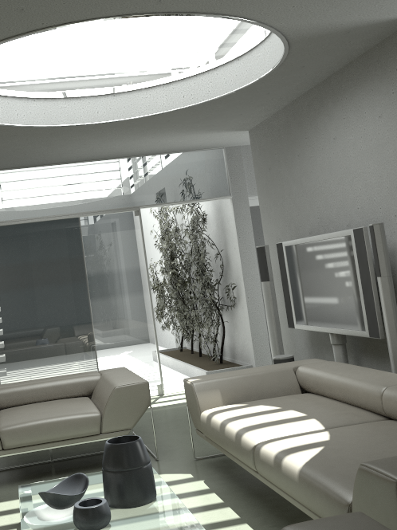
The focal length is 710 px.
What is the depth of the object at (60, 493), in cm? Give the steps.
Edge pixels: (45, 503), (88, 479)
True span ≈ 25.5 cm
Apparent span = √((88 - 45)² + (503 - 479)²) = 49 px
Depth = focal length × true span / apparent span = 710 × 25.5 / 49 = 369.5 cm
